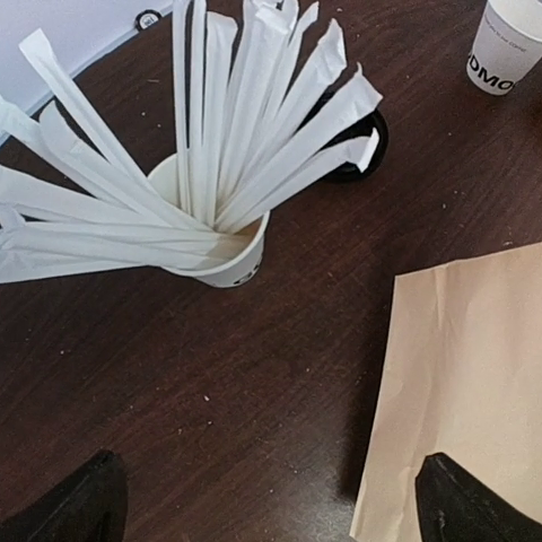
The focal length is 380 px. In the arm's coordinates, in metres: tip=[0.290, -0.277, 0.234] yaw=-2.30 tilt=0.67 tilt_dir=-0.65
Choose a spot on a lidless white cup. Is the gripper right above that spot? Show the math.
Lidless white cup: pixel (518, 31)
Going straight down, the gripper lands at: (288, 409)
Gap right in the image ≈ 0.227 m
Gap up in the image ≈ 0.324 m
Image right, in the arm's axes = (cos(yaw), sin(yaw)) = (cos(-2.30), sin(-2.30)) = (-0.666, -0.746)
Image up, in the arm's axes = (-sin(yaw), cos(yaw)) = (0.746, -0.666)
Move = gap right × image right + gap up × image up = 0.227 × (-0.666, -0.746) + 0.324 × (0.746, -0.666) = (0.091, -0.385) m
Goal = tip + move = (0.290, -0.277) + (0.091, -0.385) = (0.381, -0.662) m
Distance to move = √(0.091² + (-0.385)²) = 0.396 m
Lined up (within 0.02 m)? 0.396 ≥ 0.02, so no
